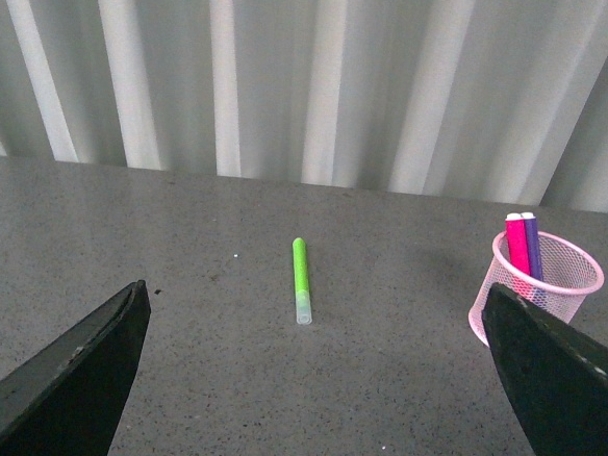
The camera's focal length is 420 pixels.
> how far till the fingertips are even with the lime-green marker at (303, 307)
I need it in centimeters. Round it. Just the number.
25
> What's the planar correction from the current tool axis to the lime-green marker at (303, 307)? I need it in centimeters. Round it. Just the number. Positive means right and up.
(2, -24)
